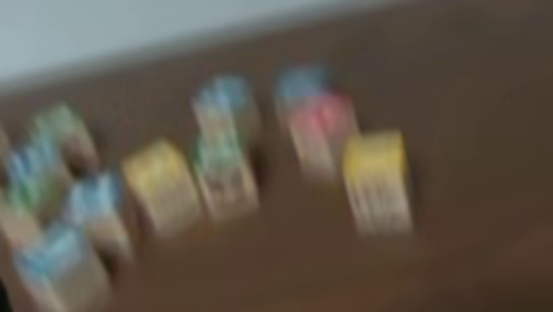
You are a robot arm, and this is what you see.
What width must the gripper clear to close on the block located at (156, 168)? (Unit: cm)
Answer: approx. 3.2 cm
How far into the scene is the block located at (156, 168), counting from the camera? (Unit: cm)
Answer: approx. 40.6 cm
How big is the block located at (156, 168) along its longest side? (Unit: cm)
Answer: approx. 5.3 cm
